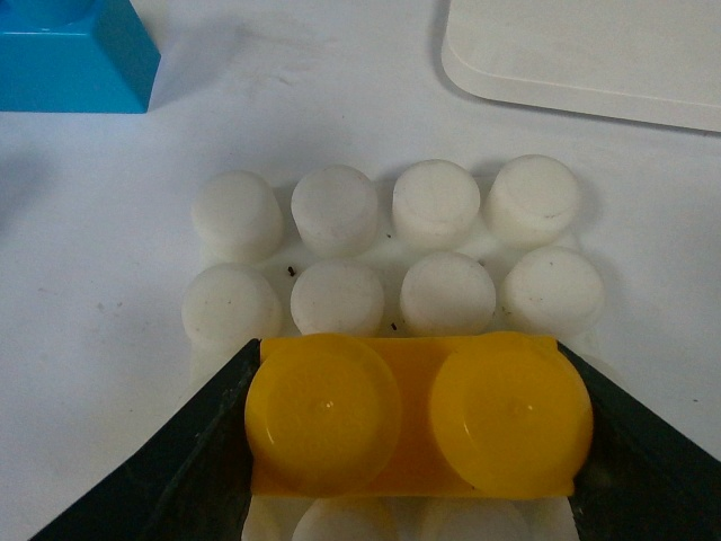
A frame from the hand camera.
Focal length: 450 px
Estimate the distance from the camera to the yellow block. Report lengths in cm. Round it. 7
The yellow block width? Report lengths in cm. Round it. 3
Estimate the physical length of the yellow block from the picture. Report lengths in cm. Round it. 6
